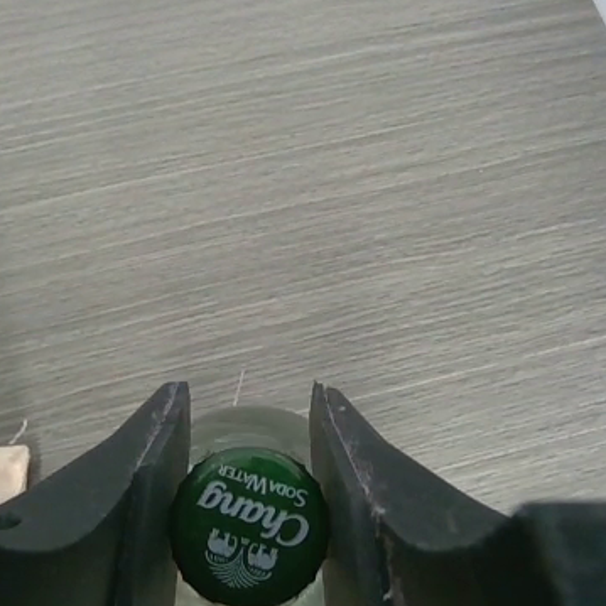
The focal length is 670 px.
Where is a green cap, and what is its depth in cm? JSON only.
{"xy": [247, 512], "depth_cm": 10.2}
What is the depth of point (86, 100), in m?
0.334
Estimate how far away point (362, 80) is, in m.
0.340
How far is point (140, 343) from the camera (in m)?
0.293
